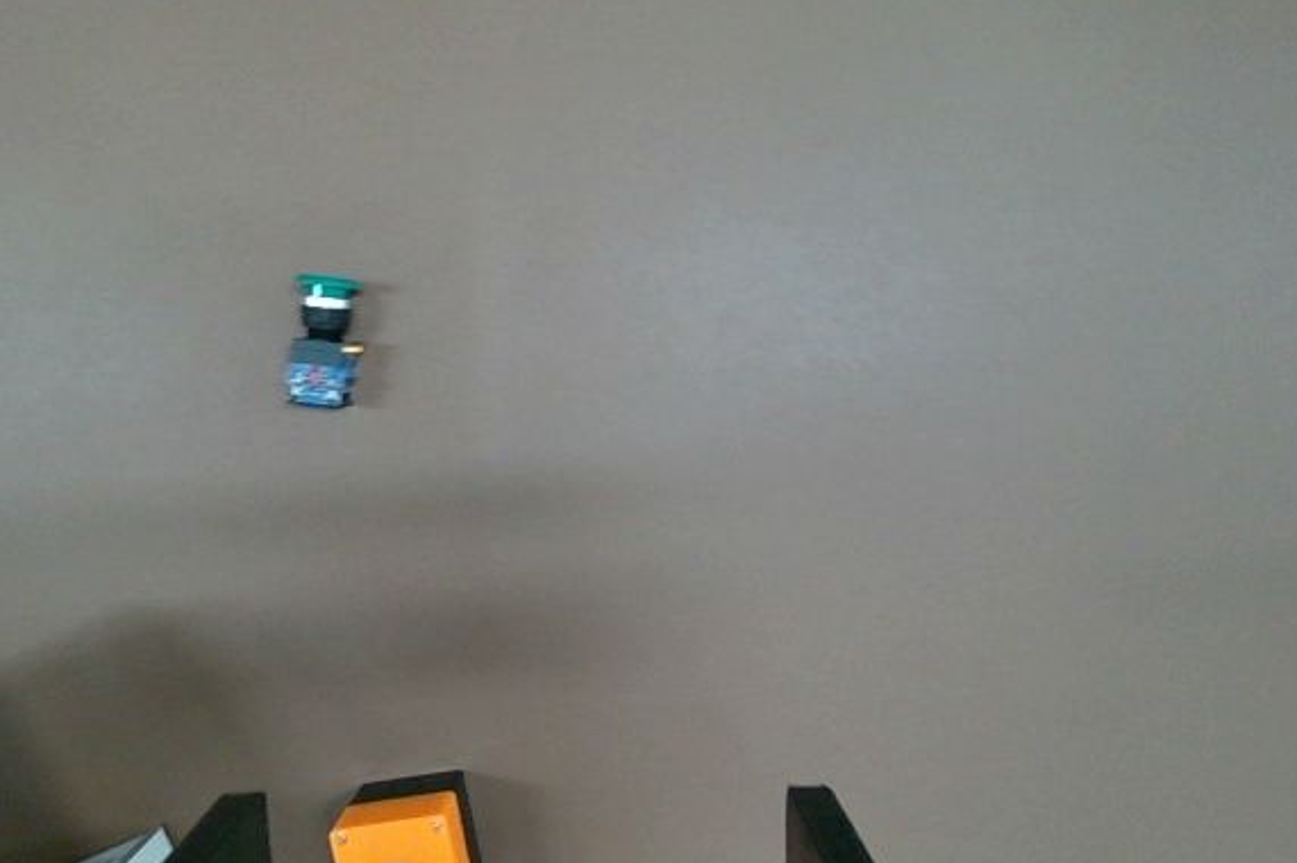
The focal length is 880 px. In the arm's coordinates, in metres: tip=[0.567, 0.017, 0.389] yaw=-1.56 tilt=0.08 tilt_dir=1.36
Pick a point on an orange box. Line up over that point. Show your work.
Orange box: pixel (403, 843)
Where the gripper would land: (610, 517)
Offset right in the picture ≈ -0.124 m
Offset up in the picture ≈ -0.189 m
Picture right, in the arm's axes = (cos(yaw), sin(yaw)) = (cos(-1.56), sin(-1.56)) = (0.011, -1.000)
Picture up, in the arm's axes = (-sin(yaw), cos(yaw)) = (1.000, 0.011)
Move = offset right × picture right + offset up × picture up = -0.124 × (0.011, -1.000) + (-0.189) × (1.000, 0.011) = (-0.190, 0.122) m
Target = tip + move = (0.567, 0.017) + (-0.190, 0.122) = (0.377, 0.139) m
Length of the move = √((-0.190)² + 0.122²) = 0.226 m
Lined up before moving (within 0.02 m)? 0.226 ≥ 0.02, so no
